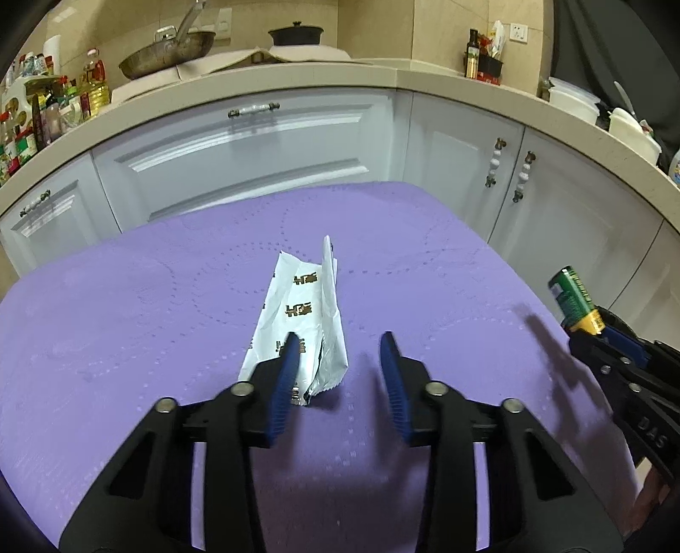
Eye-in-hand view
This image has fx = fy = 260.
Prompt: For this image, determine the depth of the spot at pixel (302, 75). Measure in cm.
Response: 47.1 cm or so.

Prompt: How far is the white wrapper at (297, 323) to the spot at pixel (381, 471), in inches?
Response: Straight line: 4.0 in.

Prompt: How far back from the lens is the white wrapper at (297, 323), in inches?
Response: Roughly 6.4 in from the viewpoint.

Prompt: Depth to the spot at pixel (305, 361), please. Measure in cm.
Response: Depth: 14.4 cm.

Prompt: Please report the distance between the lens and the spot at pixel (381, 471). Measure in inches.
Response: About 4.1 in.

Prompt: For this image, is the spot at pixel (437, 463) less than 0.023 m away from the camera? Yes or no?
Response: no

